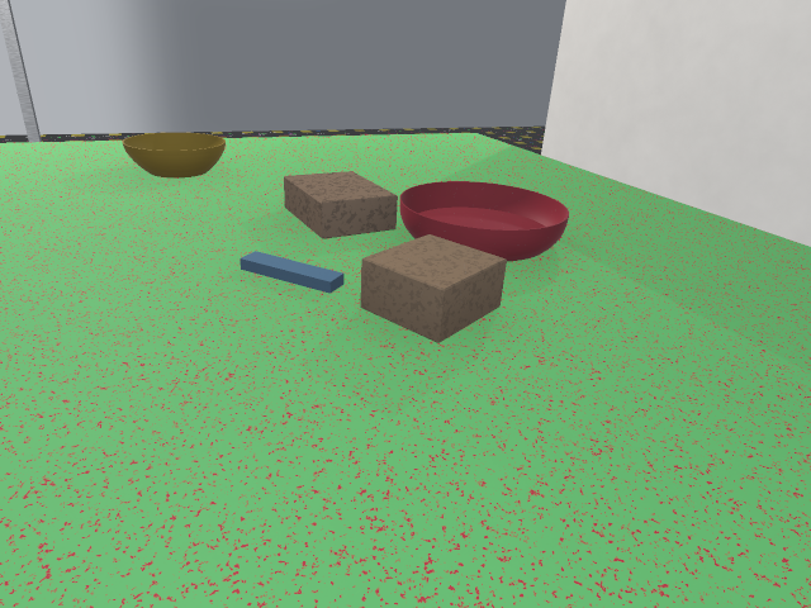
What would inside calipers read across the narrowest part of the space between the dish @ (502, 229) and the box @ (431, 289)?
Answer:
0.037 meters
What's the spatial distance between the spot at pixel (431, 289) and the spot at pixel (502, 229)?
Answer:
0.116 meters
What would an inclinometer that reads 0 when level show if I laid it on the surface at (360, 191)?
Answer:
0°
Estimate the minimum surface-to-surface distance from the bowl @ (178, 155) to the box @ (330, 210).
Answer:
0.119 meters
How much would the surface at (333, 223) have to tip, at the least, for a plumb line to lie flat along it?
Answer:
0°
